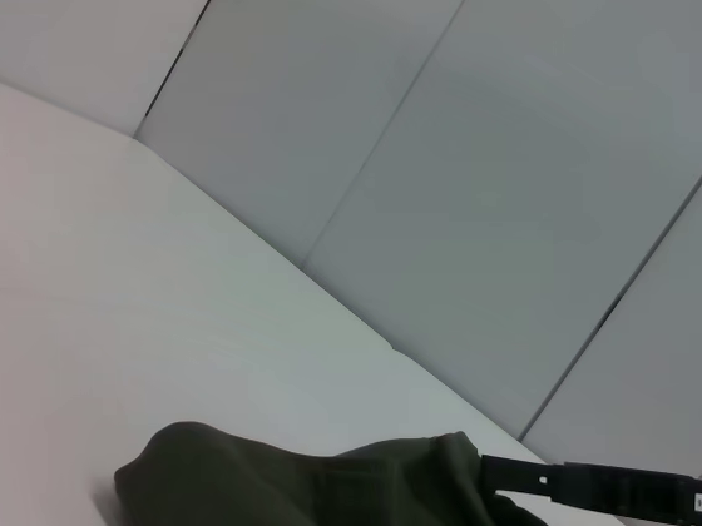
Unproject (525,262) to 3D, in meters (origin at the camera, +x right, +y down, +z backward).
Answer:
(0.208, -0.001, -0.906)

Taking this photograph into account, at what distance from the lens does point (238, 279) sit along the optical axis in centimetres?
82.3

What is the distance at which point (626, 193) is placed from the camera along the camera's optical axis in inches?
33.87

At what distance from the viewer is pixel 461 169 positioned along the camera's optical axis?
0.96 m

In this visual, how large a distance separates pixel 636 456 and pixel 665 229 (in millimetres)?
248

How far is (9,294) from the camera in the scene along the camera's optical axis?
1.567 feet

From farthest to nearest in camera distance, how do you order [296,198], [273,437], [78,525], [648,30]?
[296,198] → [648,30] → [273,437] → [78,525]

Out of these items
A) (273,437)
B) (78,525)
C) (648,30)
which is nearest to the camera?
(78,525)

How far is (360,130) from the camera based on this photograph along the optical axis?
1042 millimetres

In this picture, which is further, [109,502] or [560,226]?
[560,226]

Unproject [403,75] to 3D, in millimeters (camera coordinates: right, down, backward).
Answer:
(69, -248, -1018)

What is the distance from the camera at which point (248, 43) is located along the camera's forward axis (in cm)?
114.9

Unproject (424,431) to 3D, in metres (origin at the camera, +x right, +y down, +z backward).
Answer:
(0.067, 0.155, -0.698)

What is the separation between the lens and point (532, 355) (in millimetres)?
888

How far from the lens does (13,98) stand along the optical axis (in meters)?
1.00

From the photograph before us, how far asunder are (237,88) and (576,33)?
1.632ft

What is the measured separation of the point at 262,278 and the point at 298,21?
42.7cm

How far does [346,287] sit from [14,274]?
0.56 meters

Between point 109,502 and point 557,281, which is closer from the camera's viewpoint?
point 109,502

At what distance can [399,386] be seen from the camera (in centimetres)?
79.6

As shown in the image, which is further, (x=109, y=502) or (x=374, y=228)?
(x=374, y=228)

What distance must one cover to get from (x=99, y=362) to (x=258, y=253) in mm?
549

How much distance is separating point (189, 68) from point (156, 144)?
0.426 feet
